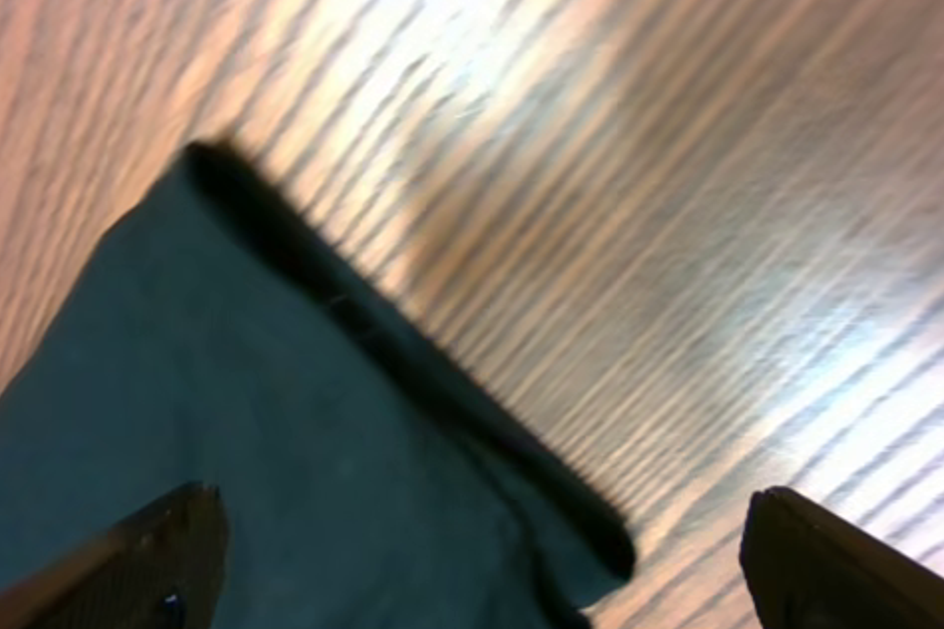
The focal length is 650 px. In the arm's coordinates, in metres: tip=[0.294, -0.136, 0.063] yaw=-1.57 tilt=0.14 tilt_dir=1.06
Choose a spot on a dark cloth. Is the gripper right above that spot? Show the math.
Dark cloth: at (232, 373)
Spot straight below the gripper: (521, 323)
Gap right in the picture ≈ -0.079 m
Gap up in the picture ≈ -0.020 m
Picture right, in the arm's axes = (cos(yaw), sin(yaw)) = (cos(-1.57), sin(-1.57)) = (0.001, -1.000)
Picture up, in the arm's axes = (-sin(yaw), cos(yaw)) = (1.000, 0.001)
Move = gap right × picture right + gap up × picture up = -0.079 × (0.001, -1.000) + (-0.020) × (1.000, 0.001) = (-0.020, 0.079) m
New position = tip + move = (0.294, -0.136) + (-0.020, 0.079) = (0.274, -0.057) m
Length of the move = √((-0.020)² + 0.079²) = 0.081 m
Lined up (within 0.02 m)? 0.081 ≥ 0.02, so no
